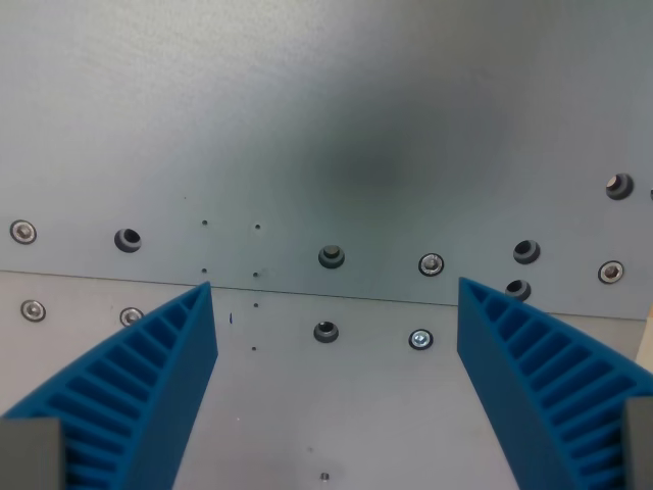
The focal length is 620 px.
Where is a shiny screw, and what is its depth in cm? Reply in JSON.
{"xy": [23, 232], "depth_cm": 42.3}
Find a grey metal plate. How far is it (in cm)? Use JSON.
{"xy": [395, 132], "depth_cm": 39.6}
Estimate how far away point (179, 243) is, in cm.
42.9
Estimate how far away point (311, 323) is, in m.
0.457
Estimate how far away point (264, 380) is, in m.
0.478
